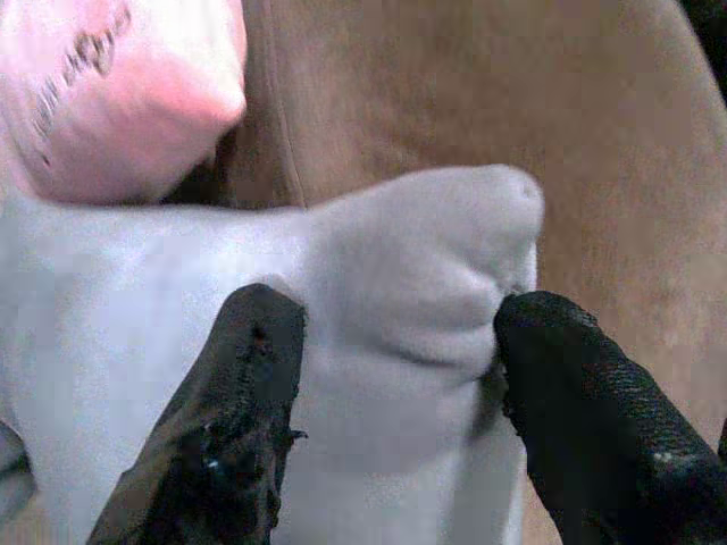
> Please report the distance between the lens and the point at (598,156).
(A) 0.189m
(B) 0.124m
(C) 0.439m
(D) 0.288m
(D)
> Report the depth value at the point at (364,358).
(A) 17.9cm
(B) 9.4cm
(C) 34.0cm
(B)
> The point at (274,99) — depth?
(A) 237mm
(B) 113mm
(A)
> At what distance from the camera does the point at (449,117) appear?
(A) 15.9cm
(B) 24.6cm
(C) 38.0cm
(B)
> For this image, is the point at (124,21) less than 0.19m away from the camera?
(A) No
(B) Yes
(A)
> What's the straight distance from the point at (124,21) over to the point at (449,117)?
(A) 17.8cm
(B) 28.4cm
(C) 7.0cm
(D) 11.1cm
(A)
